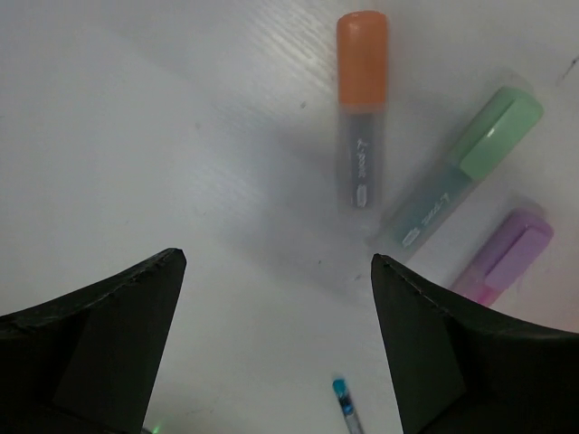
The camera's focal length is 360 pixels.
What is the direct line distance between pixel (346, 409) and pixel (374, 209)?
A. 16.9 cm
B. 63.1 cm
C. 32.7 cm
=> A
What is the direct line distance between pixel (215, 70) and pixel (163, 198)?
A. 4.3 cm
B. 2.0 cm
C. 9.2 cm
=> C
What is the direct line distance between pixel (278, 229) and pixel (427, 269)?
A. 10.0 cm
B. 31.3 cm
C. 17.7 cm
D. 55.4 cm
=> A
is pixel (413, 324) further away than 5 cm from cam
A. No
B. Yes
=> B
